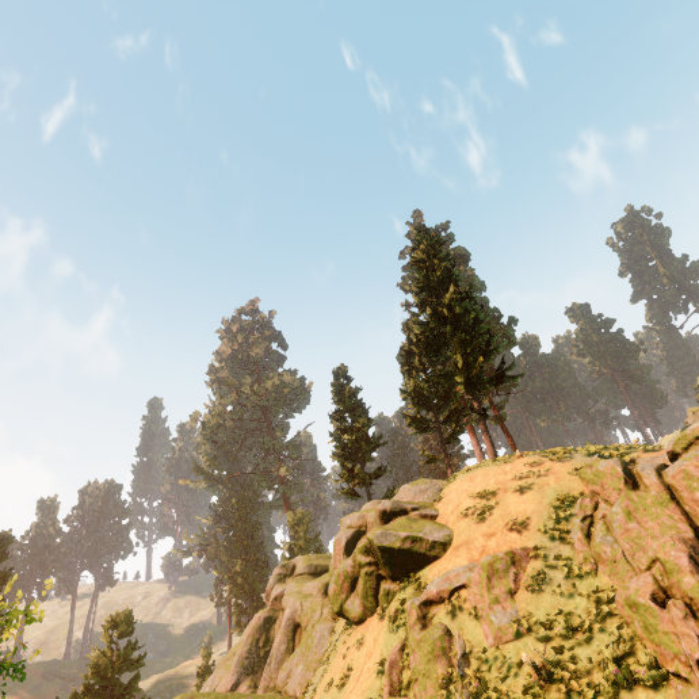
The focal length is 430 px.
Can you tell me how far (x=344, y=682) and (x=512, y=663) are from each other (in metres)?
7.61

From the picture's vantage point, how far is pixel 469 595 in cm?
1287

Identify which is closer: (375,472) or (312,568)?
(312,568)

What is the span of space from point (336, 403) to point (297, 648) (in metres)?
20.6

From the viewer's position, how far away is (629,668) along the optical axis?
28.5ft

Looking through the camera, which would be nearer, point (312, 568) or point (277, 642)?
point (277, 642)

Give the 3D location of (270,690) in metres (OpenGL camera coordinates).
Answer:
(-4.57, -19.74, -24.28)

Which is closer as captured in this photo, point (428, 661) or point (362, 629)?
point (428, 661)

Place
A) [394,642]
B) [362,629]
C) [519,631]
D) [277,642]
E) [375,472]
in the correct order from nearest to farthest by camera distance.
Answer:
[519,631] < [394,642] < [362,629] < [277,642] < [375,472]

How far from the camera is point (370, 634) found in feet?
51.6

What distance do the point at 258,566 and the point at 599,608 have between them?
193 feet

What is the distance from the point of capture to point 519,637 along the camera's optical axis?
1092 centimetres

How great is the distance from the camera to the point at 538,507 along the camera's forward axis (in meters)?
14.1

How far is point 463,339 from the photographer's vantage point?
77.0 feet

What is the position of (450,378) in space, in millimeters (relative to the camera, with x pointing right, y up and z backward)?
(6064, -1873, -26032)

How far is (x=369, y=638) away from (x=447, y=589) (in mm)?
4489

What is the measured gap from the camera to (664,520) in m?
11.0

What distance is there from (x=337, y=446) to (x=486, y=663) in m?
26.6

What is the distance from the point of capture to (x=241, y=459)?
253ft

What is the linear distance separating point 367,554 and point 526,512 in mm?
6704

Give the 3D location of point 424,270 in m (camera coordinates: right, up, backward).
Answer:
(4.67, 4.79, -27.13)

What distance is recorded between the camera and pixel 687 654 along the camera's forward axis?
793 cm

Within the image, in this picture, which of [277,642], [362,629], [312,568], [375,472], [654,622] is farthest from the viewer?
[375,472]
